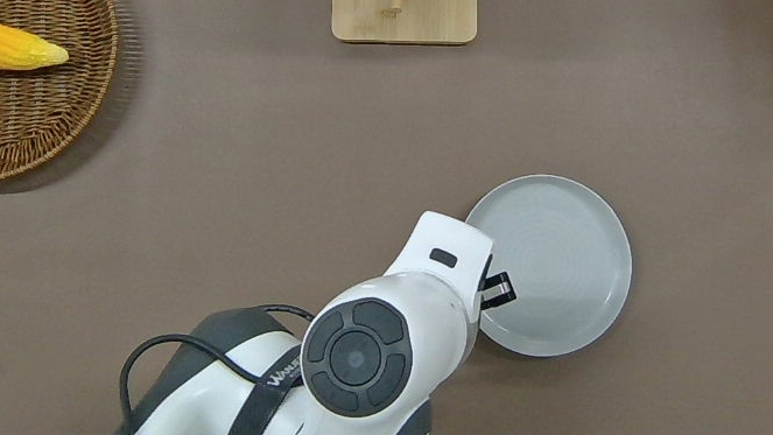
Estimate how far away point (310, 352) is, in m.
0.49
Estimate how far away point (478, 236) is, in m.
0.64
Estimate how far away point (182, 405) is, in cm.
52.4
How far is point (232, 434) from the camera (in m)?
0.53
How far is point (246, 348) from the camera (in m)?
0.56
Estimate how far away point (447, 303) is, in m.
0.59
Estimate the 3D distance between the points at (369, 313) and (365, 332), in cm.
1.2
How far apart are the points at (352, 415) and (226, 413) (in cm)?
10.5
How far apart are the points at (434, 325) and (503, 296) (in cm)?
22.6
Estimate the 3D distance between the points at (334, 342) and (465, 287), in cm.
15.5
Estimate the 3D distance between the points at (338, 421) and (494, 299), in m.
0.28
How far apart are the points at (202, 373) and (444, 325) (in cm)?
16.5
